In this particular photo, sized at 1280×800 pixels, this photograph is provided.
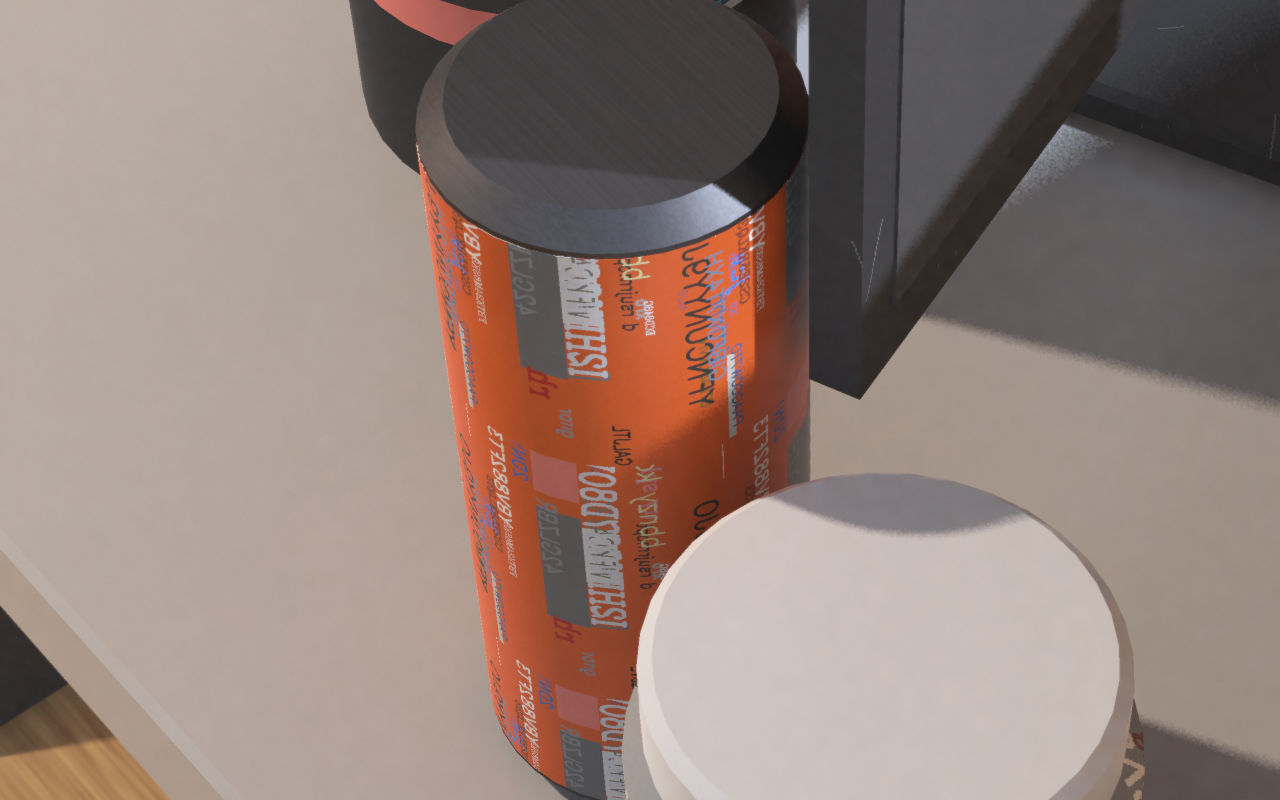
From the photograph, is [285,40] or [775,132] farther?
[285,40]

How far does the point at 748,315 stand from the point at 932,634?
51 mm

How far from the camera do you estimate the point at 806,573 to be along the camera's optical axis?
0.39 metres

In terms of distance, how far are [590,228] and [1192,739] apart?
16.1 cm

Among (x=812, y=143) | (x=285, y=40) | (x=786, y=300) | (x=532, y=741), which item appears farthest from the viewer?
(x=285, y=40)

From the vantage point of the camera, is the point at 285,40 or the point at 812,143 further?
the point at 285,40

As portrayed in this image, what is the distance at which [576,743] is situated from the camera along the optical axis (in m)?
0.47

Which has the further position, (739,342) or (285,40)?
(285,40)

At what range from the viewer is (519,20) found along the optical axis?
0.41 metres

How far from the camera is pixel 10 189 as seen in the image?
1.913ft

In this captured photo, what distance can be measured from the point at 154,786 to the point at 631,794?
1219 mm

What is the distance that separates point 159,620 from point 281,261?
87 mm

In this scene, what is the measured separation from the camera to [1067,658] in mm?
376

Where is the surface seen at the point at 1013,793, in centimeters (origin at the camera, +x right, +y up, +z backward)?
(4.6, -4.8, -36.2)

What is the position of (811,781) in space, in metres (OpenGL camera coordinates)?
(0.021, -0.047, -0.365)

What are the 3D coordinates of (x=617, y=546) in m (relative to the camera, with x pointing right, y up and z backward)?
(-0.003, -0.021, -0.425)

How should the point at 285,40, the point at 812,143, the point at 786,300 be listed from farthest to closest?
the point at 285,40 > the point at 786,300 > the point at 812,143

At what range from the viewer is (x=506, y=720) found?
0.48m

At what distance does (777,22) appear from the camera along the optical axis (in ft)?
1.86

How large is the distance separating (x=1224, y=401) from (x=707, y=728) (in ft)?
0.63

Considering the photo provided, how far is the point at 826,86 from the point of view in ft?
1.21

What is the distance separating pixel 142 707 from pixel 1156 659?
0.558 ft

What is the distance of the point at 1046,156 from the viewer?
1.891ft
